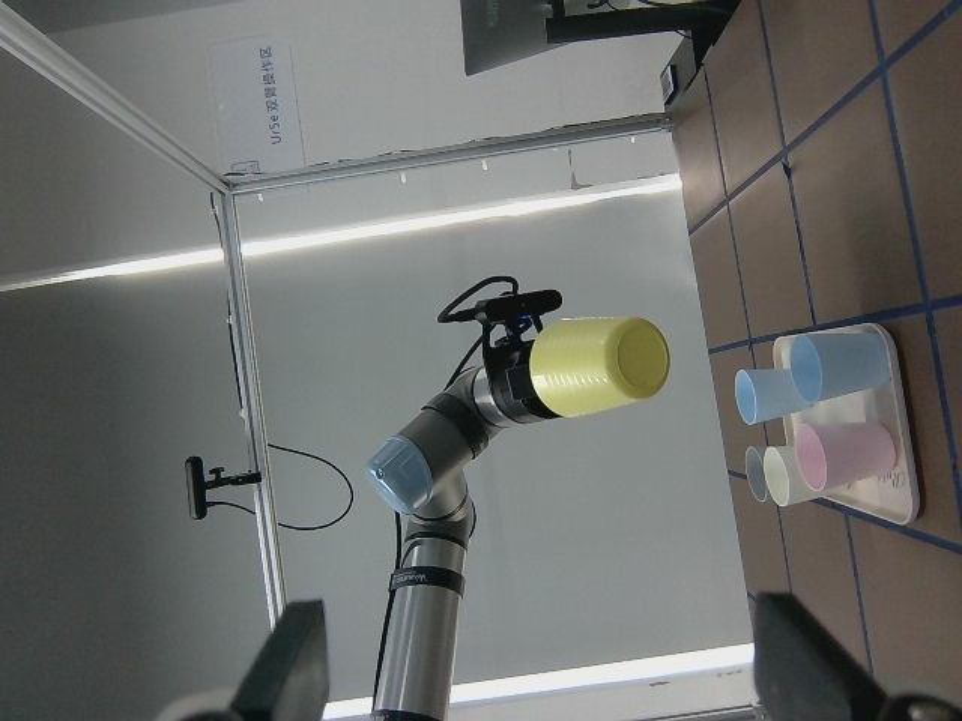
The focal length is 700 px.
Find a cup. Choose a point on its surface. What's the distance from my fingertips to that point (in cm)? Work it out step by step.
Where the fingertips would meet: pixel (535, 612), depth ≈ 16.0 cm
Cup: pixel (839, 454), depth ≈ 75.0 cm
Forward = object depth - fingertip depth = 75.0 - 16.0 = 59.0 cm
Right of the fingertips ≈ 37.0 cm
Down from the fingertips ≈ 4.3 cm
Straight-line distance = √(forward² + right² + down²) = √(59.0² + 37.0² + 4.3²) = 69.8 cm
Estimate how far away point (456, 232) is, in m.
2.698
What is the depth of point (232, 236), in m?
1.436
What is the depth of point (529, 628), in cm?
258.5
